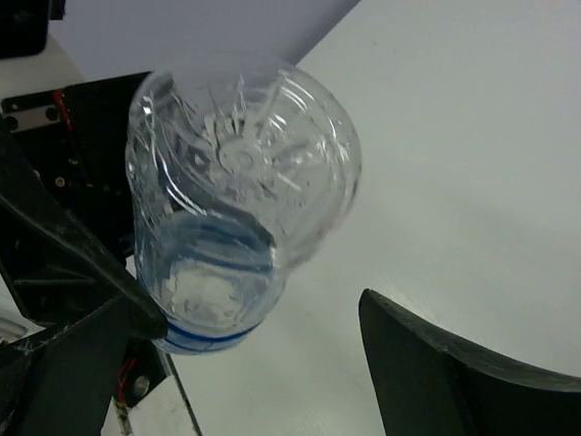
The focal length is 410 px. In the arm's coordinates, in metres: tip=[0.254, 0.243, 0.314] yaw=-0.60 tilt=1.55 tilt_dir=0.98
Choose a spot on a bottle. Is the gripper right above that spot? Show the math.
Bottle: at (243, 150)
Going straight down, the gripper lands at: (244, 300)
Offset right in the picture ≈ 0.031 m
Offset up in the picture ≈ 0.014 m
Picture right, in the arm's axes = (cos(yaw), sin(yaw)) = (cos(-0.60), sin(-0.60)) = (0.825, -0.565)
Picture up, in the arm's axes = (-sin(yaw), cos(yaw)) = (0.565, 0.825)
Move = offset right × picture right + offset up × picture up = 0.031 × (0.825, -0.565) + 0.014 × (0.565, 0.825) = (0.033, -0.006) m
Goal = tip + move = (0.254, 0.243) + (0.033, -0.006) = (0.287, 0.237) m
Length of the move = √(0.033² + (-0.006)²) = 0.034 m
Lined up (within 0.02 m)? 0.034 ≥ 0.02, so no
